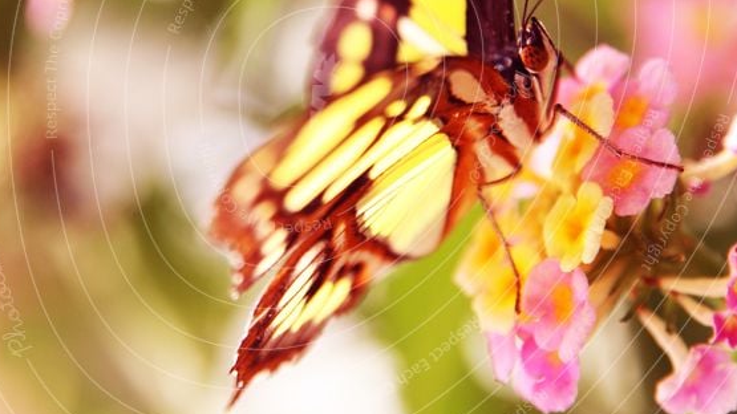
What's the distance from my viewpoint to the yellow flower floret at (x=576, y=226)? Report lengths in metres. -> 0.108m
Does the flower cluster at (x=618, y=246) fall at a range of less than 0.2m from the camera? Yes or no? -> yes
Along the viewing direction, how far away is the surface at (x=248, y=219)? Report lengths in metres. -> 0.107m
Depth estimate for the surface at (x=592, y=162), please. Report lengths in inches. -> 4.3in
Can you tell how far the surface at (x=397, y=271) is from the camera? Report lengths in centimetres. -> 10.9cm
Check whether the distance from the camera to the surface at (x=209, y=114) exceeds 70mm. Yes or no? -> yes
